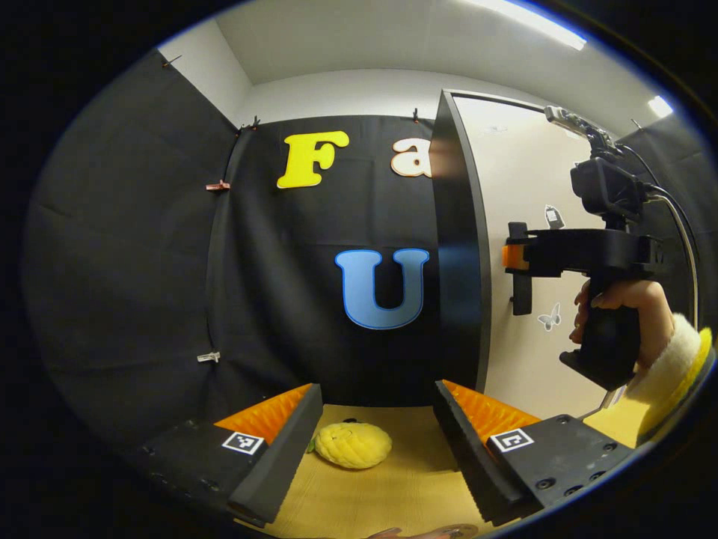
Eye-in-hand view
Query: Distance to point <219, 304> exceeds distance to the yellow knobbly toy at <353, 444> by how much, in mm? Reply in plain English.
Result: Point <219, 304> is farther by 321 millimeters.
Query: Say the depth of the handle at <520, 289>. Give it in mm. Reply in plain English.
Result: Looks like 264 millimeters.
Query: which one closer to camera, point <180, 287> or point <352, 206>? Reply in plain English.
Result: Closer: point <180, 287>
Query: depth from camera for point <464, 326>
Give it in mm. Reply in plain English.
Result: 392 millimeters, roughly.
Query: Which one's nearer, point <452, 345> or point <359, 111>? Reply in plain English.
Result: The closer one is point <452, 345>.
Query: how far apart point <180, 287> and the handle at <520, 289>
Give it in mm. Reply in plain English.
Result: Roughly 836 millimeters.
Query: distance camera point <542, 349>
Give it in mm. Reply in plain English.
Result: About 280 millimeters from the camera.
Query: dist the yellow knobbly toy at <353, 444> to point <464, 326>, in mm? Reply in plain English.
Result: Around 402 millimeters.
